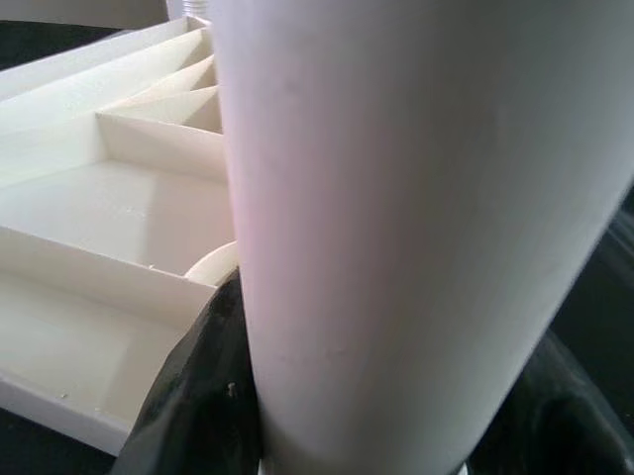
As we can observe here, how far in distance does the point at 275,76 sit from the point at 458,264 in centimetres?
3.3

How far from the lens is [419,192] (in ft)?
0.155

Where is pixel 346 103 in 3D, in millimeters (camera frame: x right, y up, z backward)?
(3, 14, -45)

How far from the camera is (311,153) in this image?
0.049m

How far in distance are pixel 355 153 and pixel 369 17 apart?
0.56 inches

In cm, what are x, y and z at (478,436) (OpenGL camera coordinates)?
(2.5, -3.1, -6.1)

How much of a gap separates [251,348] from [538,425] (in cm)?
4.3

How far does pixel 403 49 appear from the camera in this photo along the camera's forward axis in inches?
1.61

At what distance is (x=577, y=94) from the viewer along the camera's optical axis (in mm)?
42

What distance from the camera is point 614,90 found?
0.138 ft

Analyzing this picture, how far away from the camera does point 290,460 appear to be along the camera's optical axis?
63 mm

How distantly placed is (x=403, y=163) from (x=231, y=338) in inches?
1.47

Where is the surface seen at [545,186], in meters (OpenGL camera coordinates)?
(0.027, 0.005, -0.047)

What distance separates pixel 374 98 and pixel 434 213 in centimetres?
1.5

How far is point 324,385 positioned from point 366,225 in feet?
0.073

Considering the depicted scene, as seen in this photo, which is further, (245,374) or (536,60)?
(245,374)

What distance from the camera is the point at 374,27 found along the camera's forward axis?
40 mm

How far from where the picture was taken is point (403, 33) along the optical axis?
0.040 m

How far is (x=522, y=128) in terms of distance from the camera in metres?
0.043
